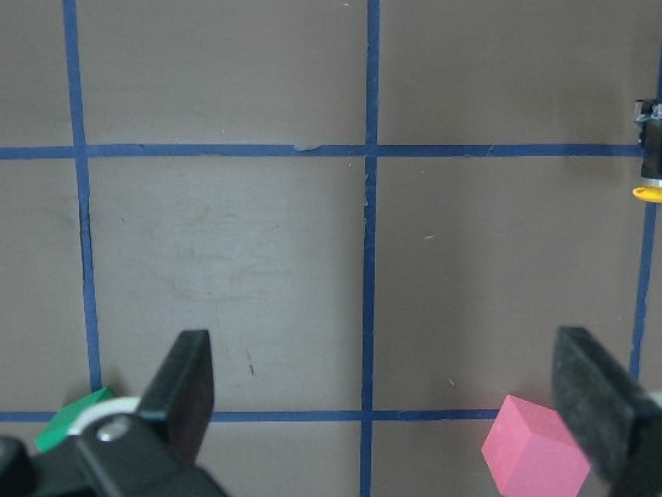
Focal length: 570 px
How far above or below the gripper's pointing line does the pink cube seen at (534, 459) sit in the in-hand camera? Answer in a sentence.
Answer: In the wrist camera image, the vertical offset of the pink cube seen at (534, 459) from the gripper's pointing line is 21.9 cm down.
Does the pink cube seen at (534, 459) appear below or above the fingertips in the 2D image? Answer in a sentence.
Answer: The pink cube seen at (534, 459) appears below the fingertips in the 2D image.
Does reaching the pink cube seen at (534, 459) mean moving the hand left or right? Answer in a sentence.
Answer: To line up with the pink cube seen at (534, 459), the gripper must shift right.
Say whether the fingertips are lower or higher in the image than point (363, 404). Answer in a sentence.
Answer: In the image, the fingertips appear higher than point (363, 404).
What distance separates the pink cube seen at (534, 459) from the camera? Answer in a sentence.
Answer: Looking through the camera, the pink cube seen at (534, 459) is about 44.8 cm away.
